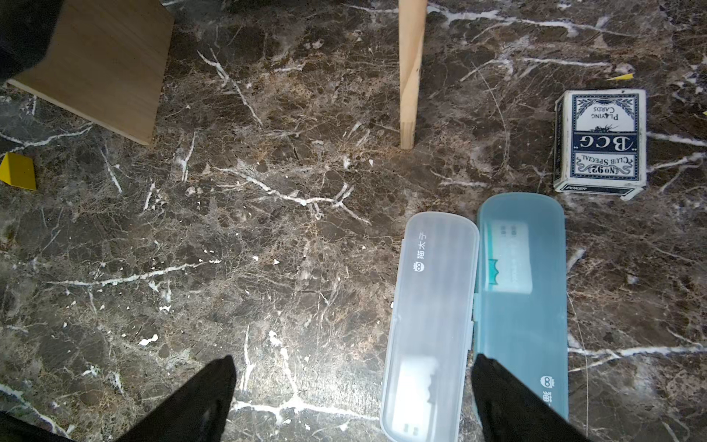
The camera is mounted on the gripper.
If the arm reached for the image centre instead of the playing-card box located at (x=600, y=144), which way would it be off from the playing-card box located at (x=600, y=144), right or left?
left
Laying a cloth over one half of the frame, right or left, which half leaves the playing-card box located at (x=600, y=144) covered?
right
